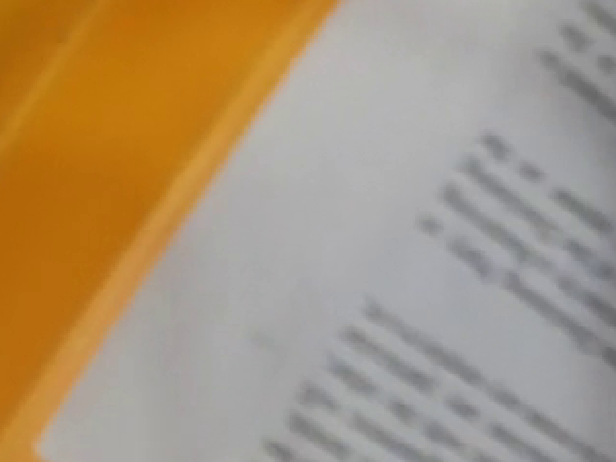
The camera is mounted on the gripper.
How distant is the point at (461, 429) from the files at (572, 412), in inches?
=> 0.6
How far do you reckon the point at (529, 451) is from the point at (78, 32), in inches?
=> 3.1
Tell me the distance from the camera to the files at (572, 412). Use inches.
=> 5.0
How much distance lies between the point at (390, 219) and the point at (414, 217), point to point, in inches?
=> 0.1
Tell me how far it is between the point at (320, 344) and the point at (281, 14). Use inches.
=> 1.6
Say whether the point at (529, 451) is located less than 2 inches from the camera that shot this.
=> No
